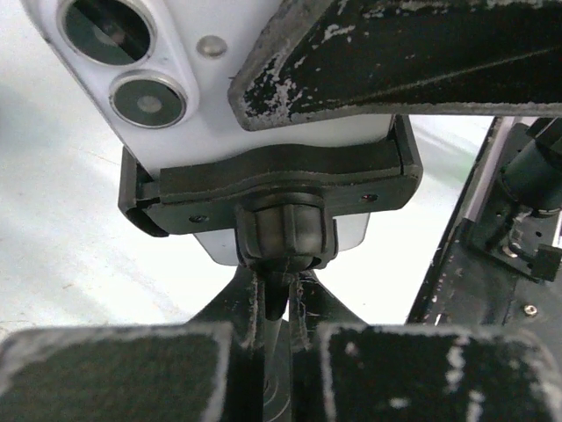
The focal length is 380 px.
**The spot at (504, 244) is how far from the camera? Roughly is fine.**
It's roughly 35 cm from the lens.

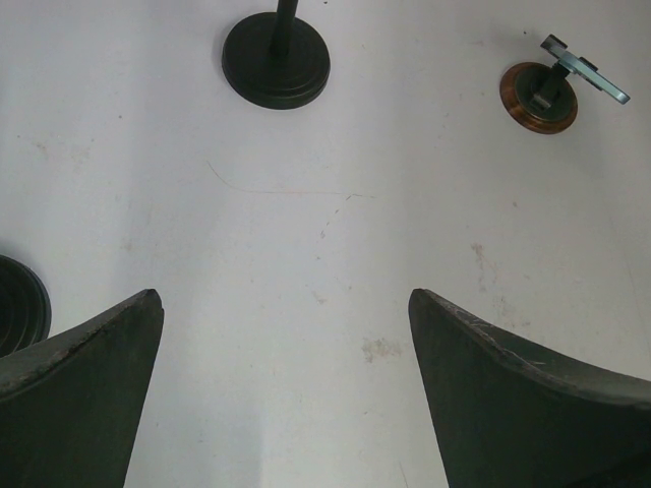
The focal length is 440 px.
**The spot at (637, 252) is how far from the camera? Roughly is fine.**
It's roughly 49 cm from the lens.

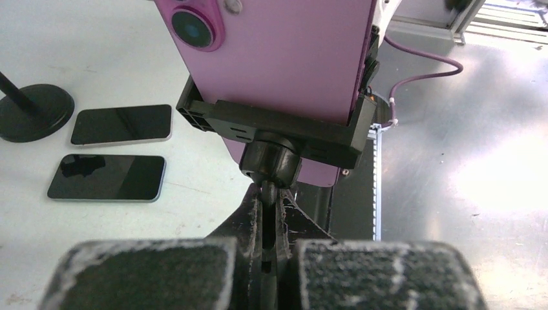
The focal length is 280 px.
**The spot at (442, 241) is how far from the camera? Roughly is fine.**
It's roughly 36 cm from the lens.

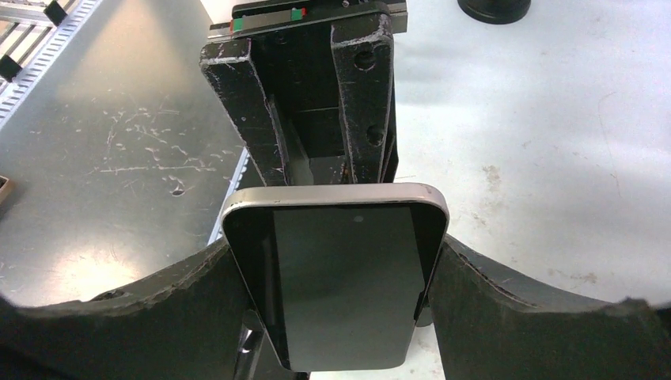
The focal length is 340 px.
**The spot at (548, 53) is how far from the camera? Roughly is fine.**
It's roughly 50 cm from the lens.

